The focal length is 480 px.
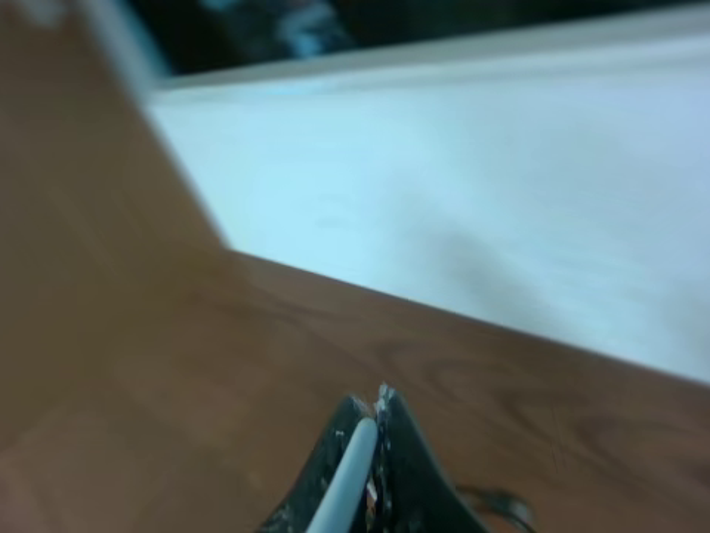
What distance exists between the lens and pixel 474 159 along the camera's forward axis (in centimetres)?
51.8

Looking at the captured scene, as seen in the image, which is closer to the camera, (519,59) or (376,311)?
(519,59)

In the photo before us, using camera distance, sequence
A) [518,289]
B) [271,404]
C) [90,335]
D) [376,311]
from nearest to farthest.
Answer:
[518,289]
[271,404]
[376,311]
[90,335]

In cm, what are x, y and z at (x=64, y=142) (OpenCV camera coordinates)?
(-50.8, -21.6, 83.3)

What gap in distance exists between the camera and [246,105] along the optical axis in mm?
716

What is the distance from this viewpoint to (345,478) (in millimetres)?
63

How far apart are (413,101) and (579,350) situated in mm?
370

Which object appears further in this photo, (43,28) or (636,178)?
(43,28)

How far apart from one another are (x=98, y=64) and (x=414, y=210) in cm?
65.1

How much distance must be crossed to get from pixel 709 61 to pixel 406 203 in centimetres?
35.6

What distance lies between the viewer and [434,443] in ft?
1.88

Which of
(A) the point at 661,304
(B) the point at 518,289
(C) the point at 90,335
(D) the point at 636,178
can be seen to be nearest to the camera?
(D) the point at 636,178

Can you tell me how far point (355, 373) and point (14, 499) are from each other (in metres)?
0.56

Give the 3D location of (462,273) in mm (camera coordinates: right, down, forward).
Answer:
(146, 9, 654)

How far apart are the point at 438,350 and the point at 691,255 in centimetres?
33.6

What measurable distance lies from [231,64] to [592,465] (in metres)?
0.75

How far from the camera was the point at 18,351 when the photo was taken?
2.731 ft

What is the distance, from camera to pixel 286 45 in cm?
66.7

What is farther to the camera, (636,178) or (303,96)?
(303,96)

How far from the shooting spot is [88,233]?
883 mm

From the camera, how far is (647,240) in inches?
17.85

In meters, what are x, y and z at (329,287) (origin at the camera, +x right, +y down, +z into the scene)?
(-0.047, 0.039, 0.871)

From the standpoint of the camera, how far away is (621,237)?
0.47m
